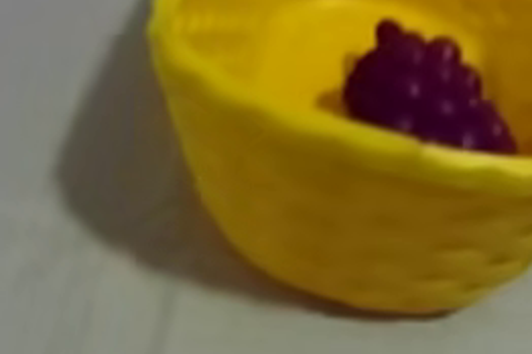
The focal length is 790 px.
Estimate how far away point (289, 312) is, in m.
0.330
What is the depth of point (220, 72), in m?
0.238
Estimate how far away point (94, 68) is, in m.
0.390
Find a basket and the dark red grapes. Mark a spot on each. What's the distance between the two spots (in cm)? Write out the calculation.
Basket: pixel (411, 220), depth: about 26.2 cm
Dark red grapes: pixel (429, 86), depth: about 34.4 cm
Difference across the image: about 7.2 cm
Depth difference = 34.4 - 26.2 = 8.2 cm
Distance = sqrt(difference across the image^2 + depth difference^2) = sqrt(7.2^2 + 8.2^2) = 10.9 cm
